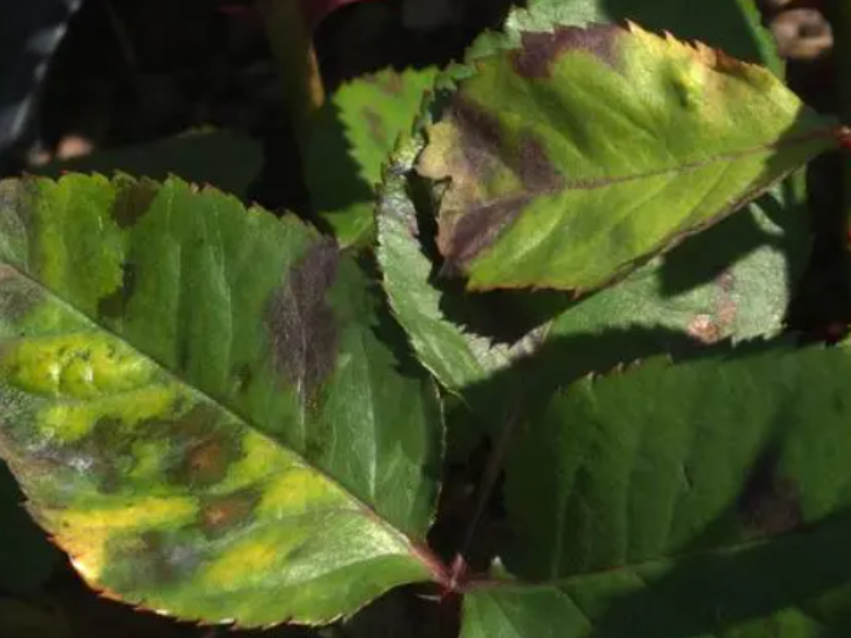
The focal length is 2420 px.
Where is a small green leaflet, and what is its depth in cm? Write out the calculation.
Pixel: (589, 169)
Edge pixels: (444, 192), (828, 120)
Apparent size = sqrt((828 - 444)**2 + (192 - 120)**2) = 391 px
Actual size ~ 3.4 cm
Distance = focal length * actual size / apparent size = 2420 * 3.4 / 391 = 21.0 cm
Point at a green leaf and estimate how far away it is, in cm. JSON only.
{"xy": [195, 397], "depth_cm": 20.9}
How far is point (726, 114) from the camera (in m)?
0.214
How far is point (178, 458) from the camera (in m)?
0.207
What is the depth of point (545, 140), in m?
0.214
